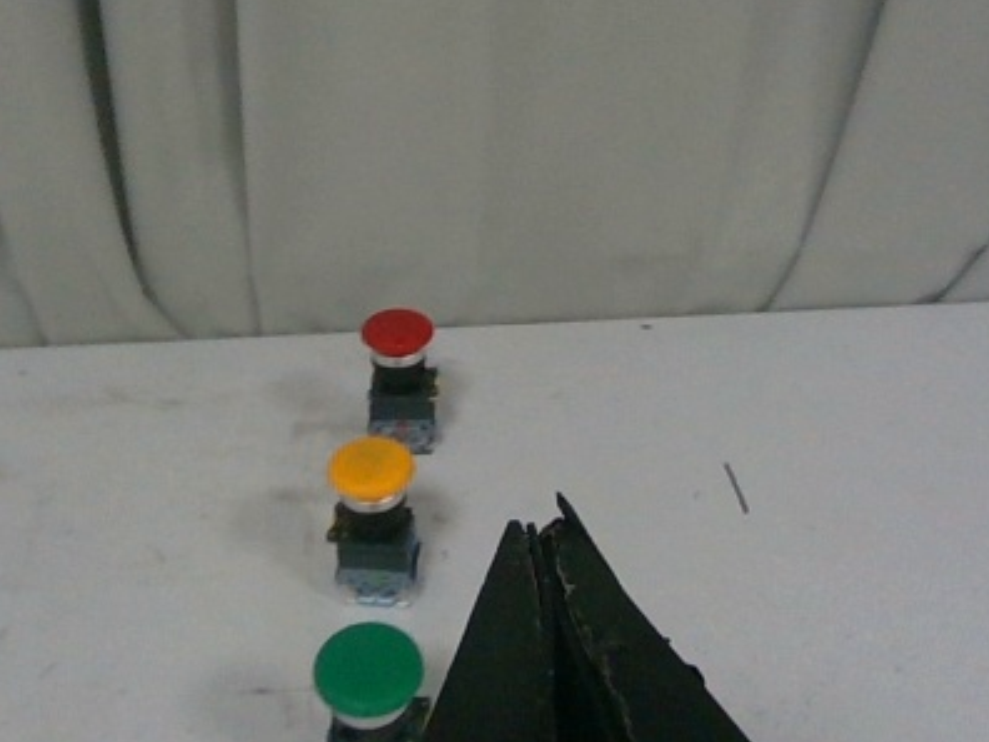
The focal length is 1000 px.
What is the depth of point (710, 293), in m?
0.63
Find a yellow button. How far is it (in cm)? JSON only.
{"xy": [370, 468], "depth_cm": 42.8}
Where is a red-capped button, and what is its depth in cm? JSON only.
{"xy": [398, 331], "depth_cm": 51.7}
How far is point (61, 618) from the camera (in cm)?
45.5
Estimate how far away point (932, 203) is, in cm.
58.8
